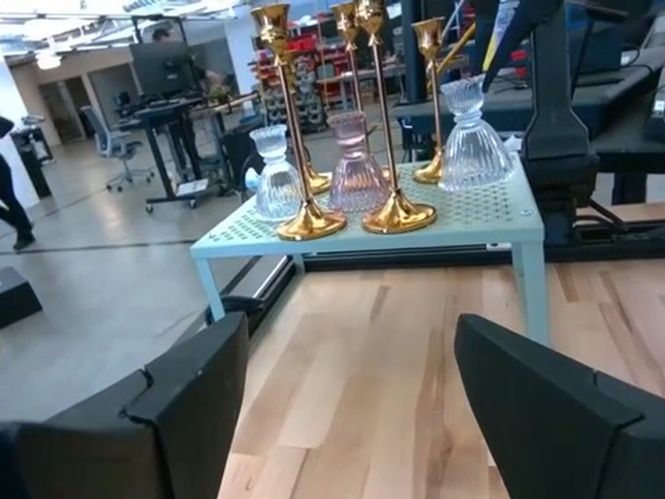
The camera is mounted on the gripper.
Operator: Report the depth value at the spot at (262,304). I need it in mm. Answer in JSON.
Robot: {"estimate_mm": 578}
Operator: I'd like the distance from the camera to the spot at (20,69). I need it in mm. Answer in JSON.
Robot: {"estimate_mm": 4731}
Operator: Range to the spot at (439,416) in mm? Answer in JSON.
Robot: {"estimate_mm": 411}
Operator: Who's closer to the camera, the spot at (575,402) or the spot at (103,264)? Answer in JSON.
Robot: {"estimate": "spot at (575,402)"}
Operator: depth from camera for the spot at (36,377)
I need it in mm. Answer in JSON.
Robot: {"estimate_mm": 2107}
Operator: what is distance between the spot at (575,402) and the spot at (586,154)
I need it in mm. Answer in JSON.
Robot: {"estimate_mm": 529}
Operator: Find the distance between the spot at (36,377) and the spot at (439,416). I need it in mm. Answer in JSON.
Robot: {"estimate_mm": 2342}
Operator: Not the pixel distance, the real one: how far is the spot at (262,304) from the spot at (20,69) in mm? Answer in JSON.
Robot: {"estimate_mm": 5699}
